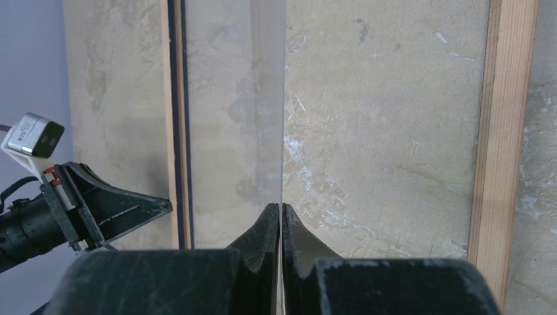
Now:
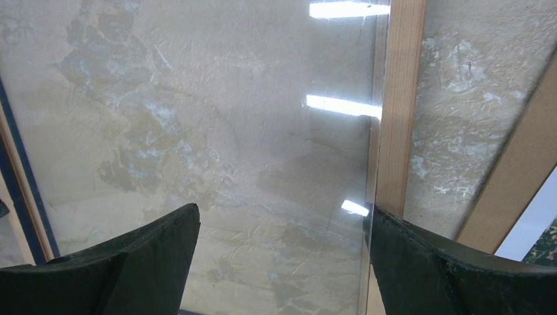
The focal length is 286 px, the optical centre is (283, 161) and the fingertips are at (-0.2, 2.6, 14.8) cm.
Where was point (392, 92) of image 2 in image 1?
[498, 132]
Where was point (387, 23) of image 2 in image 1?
[494, 76]
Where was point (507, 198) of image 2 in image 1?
out of view
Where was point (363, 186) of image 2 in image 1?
[467, 221]
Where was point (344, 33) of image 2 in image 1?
[453, 84]
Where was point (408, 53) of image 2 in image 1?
[514, 99]
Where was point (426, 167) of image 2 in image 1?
[540, 207]
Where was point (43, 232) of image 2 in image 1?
[188, 231]
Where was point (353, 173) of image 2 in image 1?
[457, 207]
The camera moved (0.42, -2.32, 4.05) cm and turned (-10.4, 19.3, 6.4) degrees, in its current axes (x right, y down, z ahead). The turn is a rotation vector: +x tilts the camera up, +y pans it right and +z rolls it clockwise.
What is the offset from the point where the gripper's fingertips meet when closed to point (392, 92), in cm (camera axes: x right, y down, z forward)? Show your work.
Match in image 1: (498, 132)
Lens distortion: small
Without the rotation = (498, 132) rotated by (10.4, -19.3, -6.4) degrees = (373, 71)
Parallax in y = 71 - 92 = -21 px
Pixels from centre = 71 - 161 = -90 px
Depth = (focal length * move down - pixels from centre * move ahead) / parallax = (286 * (-2.32) - (-90) * 4.05) / (-21) = (-663.52 - (-364.5)) / (-21) = -299.02 / (-21) = 14.2 cm
Right of the camera = (x - centre x) * depth / focal length = (392 - 283) * 14.2 / 286 = 5.4 cm
Down from the camera = (y - centre y) * depth / focal length = (92 - 161) * 14.2 / 286 = -3.4 cm
Offset = (right, down, depth) - fingertips = (5.4, -3.4, 14.2) - (-0.2, 2.6, 14.8) = (5.6, -6.0, -0.6) cm
Between the fingers? no
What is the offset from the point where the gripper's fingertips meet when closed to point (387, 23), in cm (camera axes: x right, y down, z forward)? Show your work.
Match in image 1: (494, 76)
Lens distortion: small
Without the rotation = (494, 76) rotated by (10.4, -19.3, -6.4) degrees = (369, 18)
Parallax in x = 369 - 387 = -18 px
Pixels from centre = 369 - 283 = 86 px
Depth = (focal length * move right - pixels from centre * move ahead) / parallax = (286 * 0.42 - 86 * 4.05) / (-18) = (120.12 - 348.3) / (-18) = -228.18 / (-18) = 12.7 cm
Right of the camera = (x - centre x) * depth / focal length = (387 - 283) * 12.7 / 286 = 4.6 cm
Down from the camera = (y - centre y) * depth / focal length = (23 - 161) * 12.7 / 286 = -6.1 cm
Offset = (right, down, depth) - fingertips = (4.6, -6.1, 12.7) - (-0.2, 2.6, 14.8) = (4.8, -8.7, -2.1) cm
Between the fingers? no
